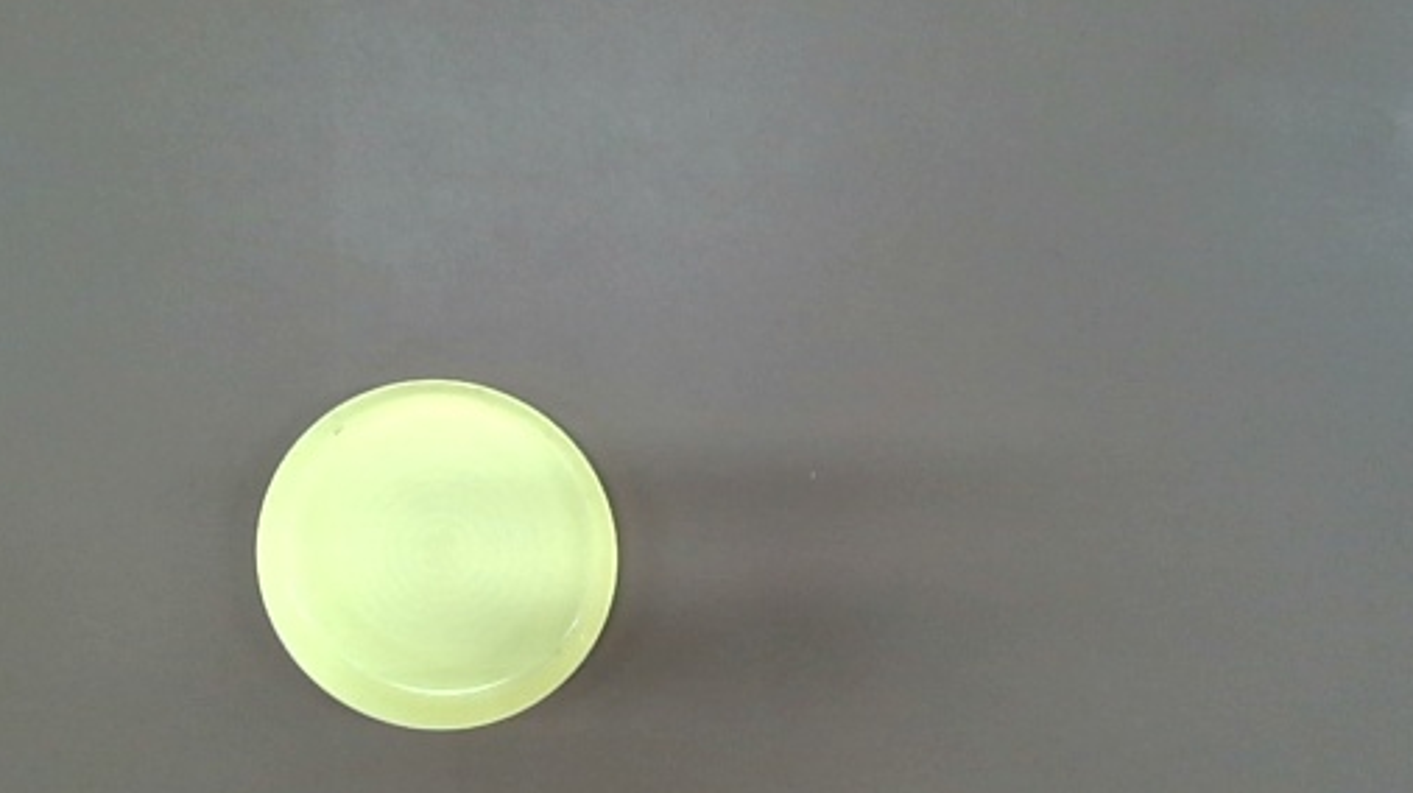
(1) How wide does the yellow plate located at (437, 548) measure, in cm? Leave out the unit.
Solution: 18.8
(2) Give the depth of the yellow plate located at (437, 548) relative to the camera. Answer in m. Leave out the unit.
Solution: 0.573
